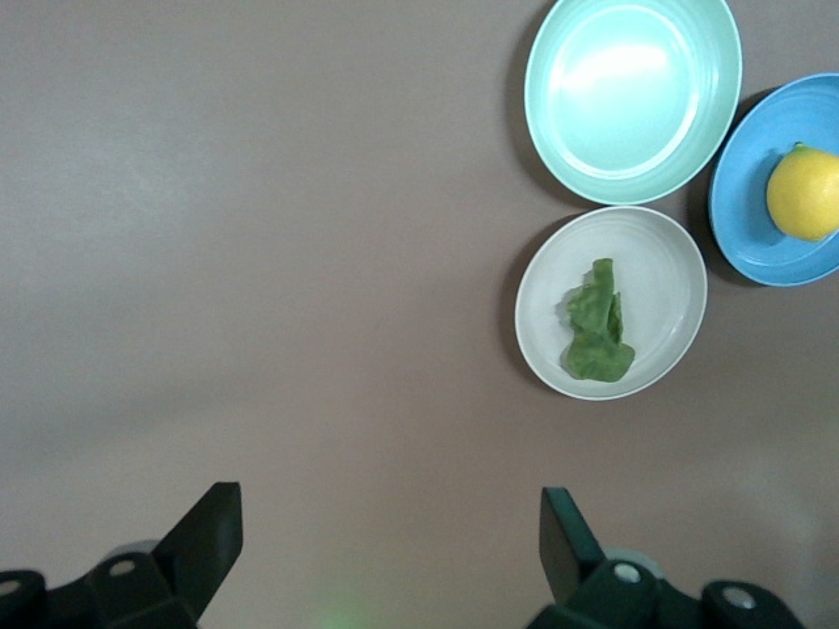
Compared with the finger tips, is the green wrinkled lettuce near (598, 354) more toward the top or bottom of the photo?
The green wrinkled lettuce near (598, 354) is closer to the top edge than the finger tips.
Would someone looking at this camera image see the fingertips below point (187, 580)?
No.
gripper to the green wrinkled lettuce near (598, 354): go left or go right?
My answer: right.
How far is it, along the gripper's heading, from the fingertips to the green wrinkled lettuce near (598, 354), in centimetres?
33.3 cm or so.
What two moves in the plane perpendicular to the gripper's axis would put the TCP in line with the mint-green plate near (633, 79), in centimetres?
The gripper should go 19.8 cm to the right and 25.2 cm up.
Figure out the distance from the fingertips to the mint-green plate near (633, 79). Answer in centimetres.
About 44.7 cm from the mint-green plate near (633, 79).
